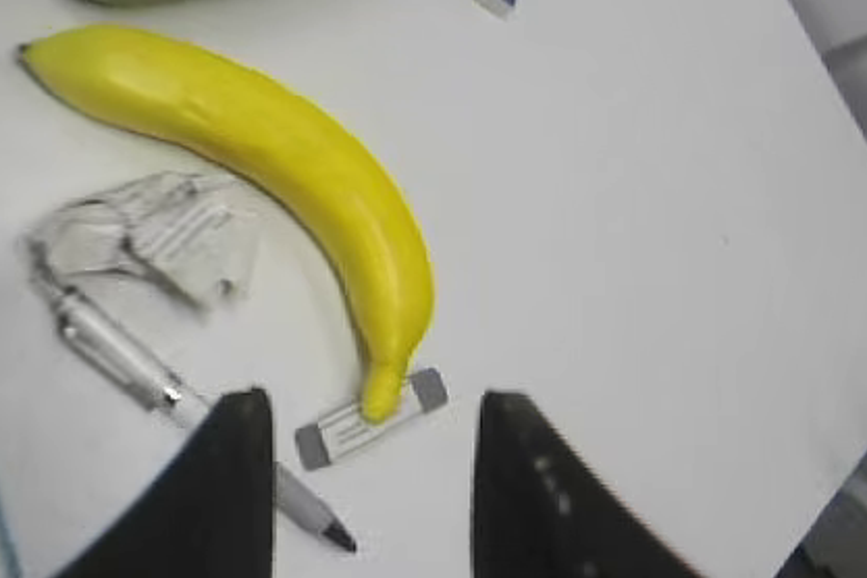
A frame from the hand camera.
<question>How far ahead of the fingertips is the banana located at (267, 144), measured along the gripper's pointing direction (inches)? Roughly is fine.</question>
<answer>10 in ahead.</answer>
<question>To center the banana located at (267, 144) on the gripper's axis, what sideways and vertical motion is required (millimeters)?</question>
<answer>Go 35 mm left and 42 mm down.</answer>
